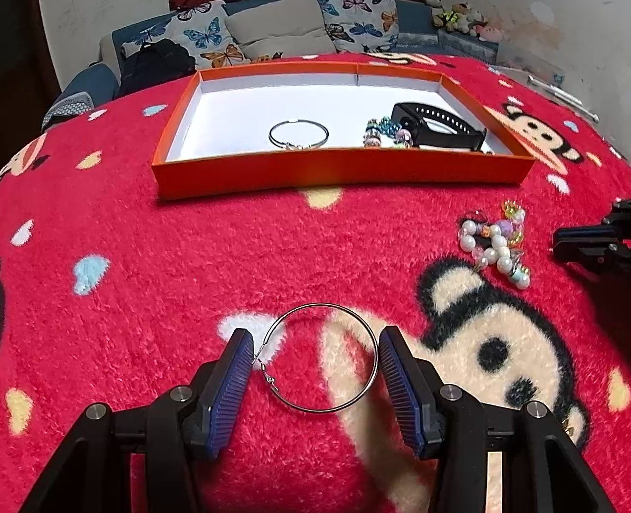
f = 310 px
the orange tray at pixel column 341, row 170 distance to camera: 19.5 centimeters
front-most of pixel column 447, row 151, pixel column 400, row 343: pixel column 400, row 343
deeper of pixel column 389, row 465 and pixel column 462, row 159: pixel column 462, row 159
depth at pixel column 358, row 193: 20.3 centimeters
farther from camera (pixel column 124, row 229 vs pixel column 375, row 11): pixel column 375, row 11
